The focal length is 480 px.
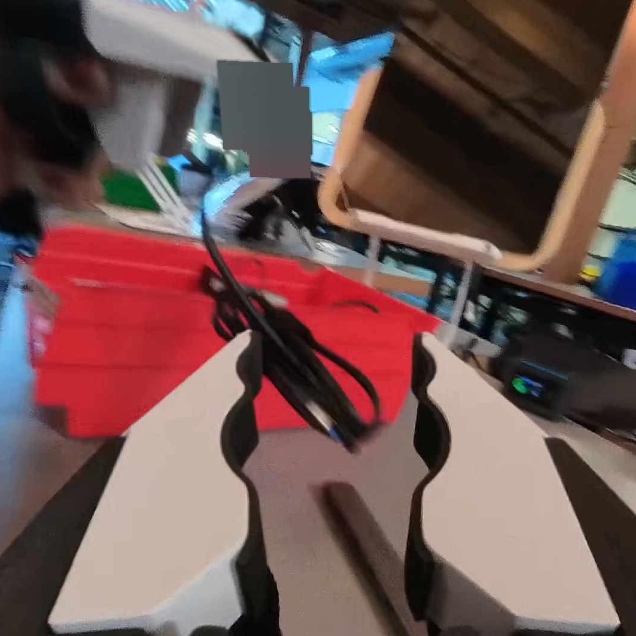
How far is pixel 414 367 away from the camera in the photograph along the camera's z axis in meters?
0.12

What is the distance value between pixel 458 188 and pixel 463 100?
123 millimetres

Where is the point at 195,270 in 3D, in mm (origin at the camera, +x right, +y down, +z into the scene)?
(-122, -42, 506)

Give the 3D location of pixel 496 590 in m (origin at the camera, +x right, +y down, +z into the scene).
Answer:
(0.025, 0.038, 0.060)

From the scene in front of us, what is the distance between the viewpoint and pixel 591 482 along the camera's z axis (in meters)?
0.08

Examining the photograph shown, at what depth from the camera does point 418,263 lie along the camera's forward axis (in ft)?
9.11

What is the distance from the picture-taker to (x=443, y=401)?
0.10 metres

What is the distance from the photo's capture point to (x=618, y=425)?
0.59m

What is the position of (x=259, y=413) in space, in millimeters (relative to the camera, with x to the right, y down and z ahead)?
(-42, 76, 360)

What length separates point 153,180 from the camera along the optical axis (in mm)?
835

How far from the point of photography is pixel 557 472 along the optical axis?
8.0cm

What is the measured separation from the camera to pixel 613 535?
0.07 meters

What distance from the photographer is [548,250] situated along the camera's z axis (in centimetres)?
60.0
